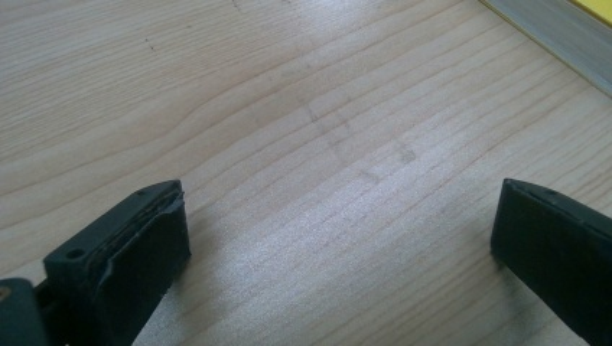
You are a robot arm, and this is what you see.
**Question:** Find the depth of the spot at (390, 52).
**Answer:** 13.4 cm

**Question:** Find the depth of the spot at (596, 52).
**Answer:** 11.9 cm

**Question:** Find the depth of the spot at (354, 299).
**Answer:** 9.5 cm

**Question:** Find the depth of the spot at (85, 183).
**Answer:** 11.1 cm

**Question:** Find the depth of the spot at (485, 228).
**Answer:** 10.3 cm

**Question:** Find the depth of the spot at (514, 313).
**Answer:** 9.2 cm

